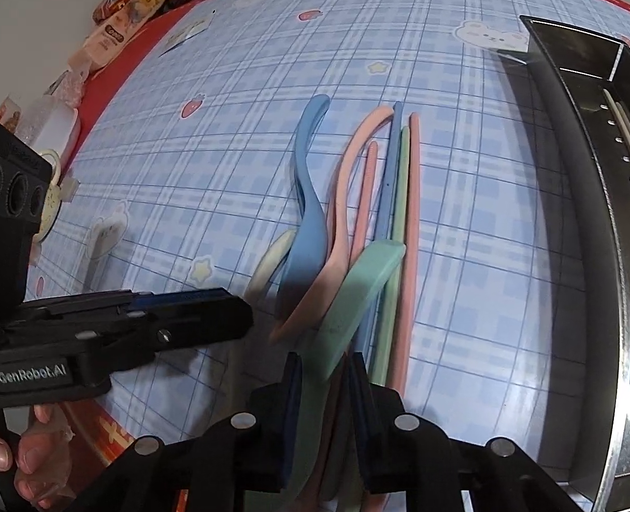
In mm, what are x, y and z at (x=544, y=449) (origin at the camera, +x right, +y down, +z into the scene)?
(104, 85, 95)

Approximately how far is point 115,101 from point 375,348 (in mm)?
486

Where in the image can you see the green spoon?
(355,302)

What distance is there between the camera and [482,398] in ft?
0.380

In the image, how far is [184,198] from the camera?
22.0cm

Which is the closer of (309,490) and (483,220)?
(309,490)

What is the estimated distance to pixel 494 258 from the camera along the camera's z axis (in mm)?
136

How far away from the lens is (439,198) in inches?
6.14

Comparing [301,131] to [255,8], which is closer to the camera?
[301,131]

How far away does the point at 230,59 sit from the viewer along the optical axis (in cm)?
28.2

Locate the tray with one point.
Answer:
[625, 297]

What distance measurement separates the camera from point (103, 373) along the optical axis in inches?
3.06

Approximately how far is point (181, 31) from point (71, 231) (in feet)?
1.160

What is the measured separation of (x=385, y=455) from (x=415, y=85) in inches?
8.45

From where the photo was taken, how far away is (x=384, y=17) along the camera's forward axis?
0.234 m

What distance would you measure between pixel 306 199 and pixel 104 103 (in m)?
0.463

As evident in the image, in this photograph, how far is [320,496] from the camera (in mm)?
121

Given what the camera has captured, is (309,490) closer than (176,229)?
Yes

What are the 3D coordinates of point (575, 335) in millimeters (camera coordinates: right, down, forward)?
(122, 34, 109)
